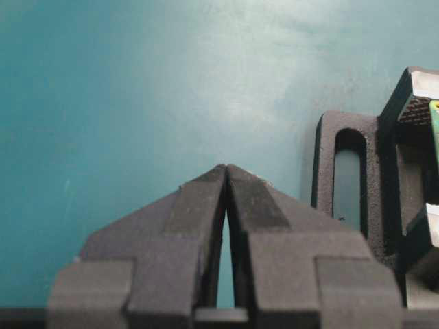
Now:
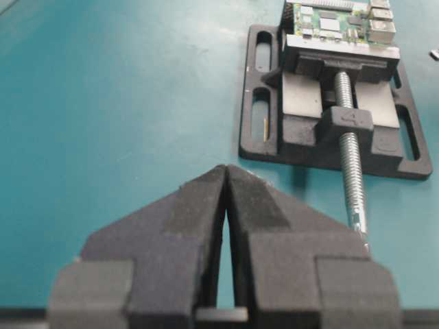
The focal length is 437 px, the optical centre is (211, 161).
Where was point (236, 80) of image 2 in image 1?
hidden
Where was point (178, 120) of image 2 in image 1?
out of view
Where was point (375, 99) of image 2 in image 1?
out of view
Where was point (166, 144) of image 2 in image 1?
out of view
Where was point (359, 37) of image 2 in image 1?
out of view
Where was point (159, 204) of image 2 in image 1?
on the gripper
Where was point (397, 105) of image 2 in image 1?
out of view
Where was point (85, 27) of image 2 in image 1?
[12, 110]
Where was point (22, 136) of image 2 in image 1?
out of view
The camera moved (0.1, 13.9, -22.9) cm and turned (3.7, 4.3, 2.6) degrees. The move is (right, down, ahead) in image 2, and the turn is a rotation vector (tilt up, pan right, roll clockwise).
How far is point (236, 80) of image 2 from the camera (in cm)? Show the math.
Same point in image 1: hidden, so can't triangulate
Depth by eye ≈ 43.9 cm
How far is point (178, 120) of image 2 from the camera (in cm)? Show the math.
Same point in image 1: out of view, so can't triangulate
Depth by eye ≈ 39.6 cm
